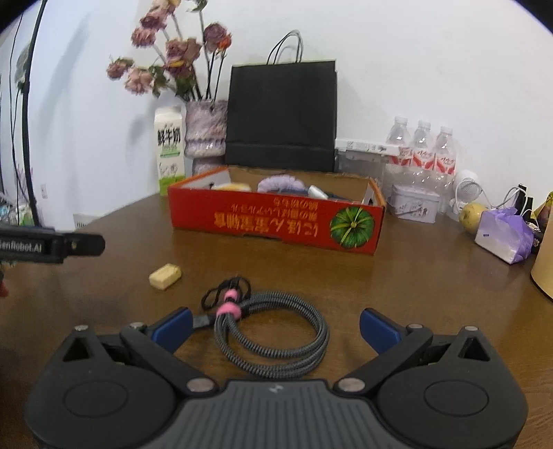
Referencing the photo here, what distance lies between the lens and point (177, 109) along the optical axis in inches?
21.92

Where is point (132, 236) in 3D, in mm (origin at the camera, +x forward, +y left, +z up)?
(379, 242, 22)

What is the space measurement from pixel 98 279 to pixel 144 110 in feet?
2.346

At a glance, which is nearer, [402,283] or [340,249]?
[402,283]

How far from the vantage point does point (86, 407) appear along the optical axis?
0.122ft

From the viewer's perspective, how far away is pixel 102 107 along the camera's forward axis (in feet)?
2.406

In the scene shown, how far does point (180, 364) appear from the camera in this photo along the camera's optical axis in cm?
6.4

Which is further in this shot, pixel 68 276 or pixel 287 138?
pixel 287 138

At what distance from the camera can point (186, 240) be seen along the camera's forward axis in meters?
0.367

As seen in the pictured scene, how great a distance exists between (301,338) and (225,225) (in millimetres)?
230

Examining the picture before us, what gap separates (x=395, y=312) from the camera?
9.04 inches

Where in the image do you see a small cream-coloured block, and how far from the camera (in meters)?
(165,275), 0.256 meters

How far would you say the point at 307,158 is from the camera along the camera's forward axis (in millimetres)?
529

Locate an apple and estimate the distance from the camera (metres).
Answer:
[472,212], 0.412 metres

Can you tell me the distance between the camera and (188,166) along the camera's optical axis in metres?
0.670

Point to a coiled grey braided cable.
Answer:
(277, 335)

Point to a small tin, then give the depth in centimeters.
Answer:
[413, 203], 48.1 centimeters

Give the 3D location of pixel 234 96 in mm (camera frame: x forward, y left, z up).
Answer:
(521, 102, 359)

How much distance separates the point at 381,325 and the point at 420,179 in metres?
0.554

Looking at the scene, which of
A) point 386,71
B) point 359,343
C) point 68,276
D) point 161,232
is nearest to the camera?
point 359,343

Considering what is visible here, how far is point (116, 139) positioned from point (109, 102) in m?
0.170
